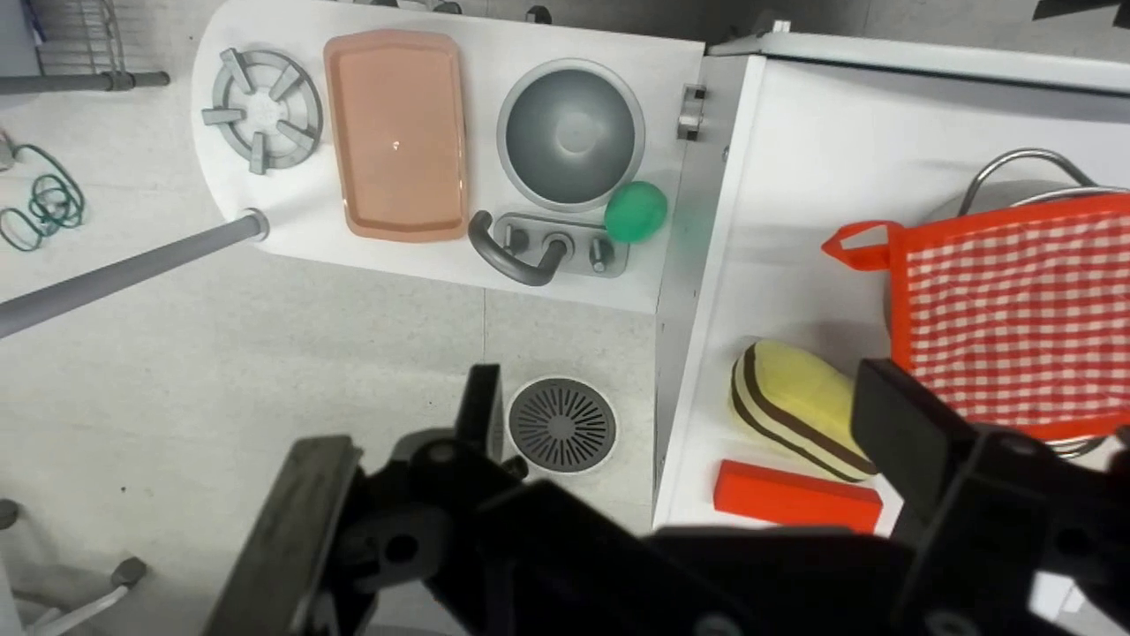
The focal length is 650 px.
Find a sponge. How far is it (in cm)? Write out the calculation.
Location: (790, 394)
Opposite edges: (785, 450), (835, 370)
Size in the image = sqrt((835 - 785)^2 + (450 - 370)^2) = 94 px
Physical size: about 4.9 cm
Depth = focal length * physical size / size in the image = 650 * 4.9 / 94 = 33.9 cm
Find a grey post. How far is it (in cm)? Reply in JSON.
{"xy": [68, 294], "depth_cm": 55.0}
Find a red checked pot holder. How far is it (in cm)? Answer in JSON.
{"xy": [1010, 276], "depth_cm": 27.7}
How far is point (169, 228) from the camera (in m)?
1.408
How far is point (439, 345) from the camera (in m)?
1.382
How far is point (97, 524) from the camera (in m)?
1.784
